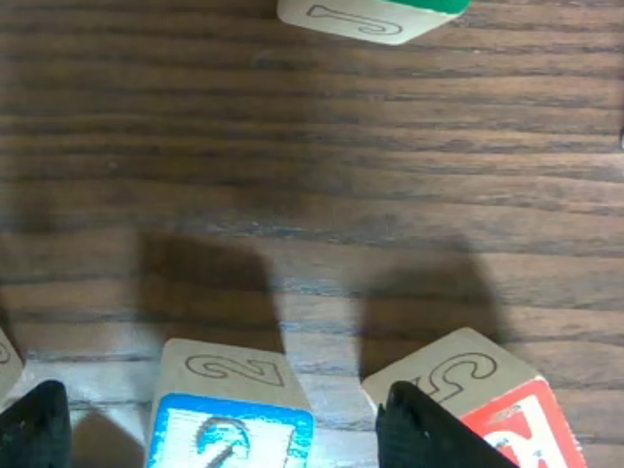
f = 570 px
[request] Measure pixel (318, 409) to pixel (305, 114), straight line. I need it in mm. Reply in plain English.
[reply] Between pixel (318, 409) and pixel (305, 114), the distance is 71 millimetres.
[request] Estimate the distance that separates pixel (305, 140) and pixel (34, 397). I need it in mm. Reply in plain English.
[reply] Pixel (305, 140) and pixel (34, 397) are 79 millimetres apart.
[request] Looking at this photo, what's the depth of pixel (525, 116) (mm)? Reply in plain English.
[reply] From the lens, pixel (525, 116) is about 142 millimetres away.
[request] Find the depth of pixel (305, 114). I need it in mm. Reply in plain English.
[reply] As far as I can tell, pixel (305, 114) is 129 millimetres from the camera.
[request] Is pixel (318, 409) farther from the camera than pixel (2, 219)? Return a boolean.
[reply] true
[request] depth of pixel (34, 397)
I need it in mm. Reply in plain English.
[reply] Looking through the camera, pixel (34, 397) is about 80 millimetres away.
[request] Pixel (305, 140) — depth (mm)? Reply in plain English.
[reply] The depth at pixel (305, 140) is 130 millimetres.
